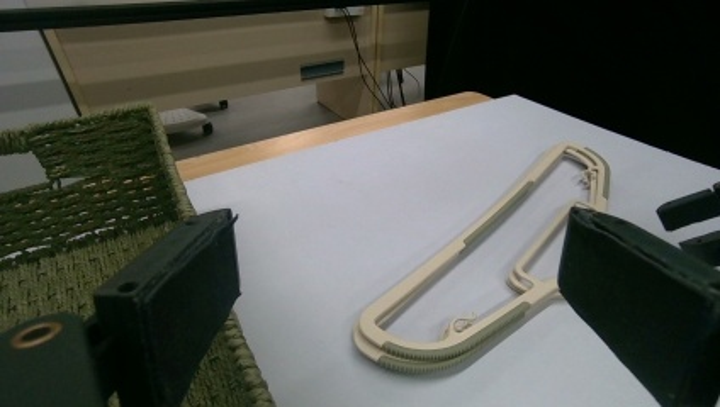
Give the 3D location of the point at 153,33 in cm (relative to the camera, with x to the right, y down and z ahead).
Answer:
(-68.6, -56.7, 121.1)

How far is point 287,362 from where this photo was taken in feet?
0.83

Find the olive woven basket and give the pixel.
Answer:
(160, 153)

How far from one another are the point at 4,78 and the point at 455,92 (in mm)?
1464

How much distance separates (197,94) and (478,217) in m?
1.31

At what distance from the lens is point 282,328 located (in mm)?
276

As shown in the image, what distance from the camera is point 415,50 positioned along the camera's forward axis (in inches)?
69.80

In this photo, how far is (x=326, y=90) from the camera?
2.12 metres

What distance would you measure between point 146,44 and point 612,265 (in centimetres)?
147.8

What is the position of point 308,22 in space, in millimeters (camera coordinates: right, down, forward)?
(-208, -718, 1454)

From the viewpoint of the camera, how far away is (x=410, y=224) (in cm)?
37.9

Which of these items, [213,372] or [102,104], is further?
[102,104]

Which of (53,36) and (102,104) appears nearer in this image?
(53,36)

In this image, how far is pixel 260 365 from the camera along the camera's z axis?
0.25 metres

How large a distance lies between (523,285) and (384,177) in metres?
0.20

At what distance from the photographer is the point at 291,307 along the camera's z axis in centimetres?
29.2

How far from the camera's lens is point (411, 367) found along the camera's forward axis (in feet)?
0.82

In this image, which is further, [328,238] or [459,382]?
[328,238]

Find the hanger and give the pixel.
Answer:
[474, 236]
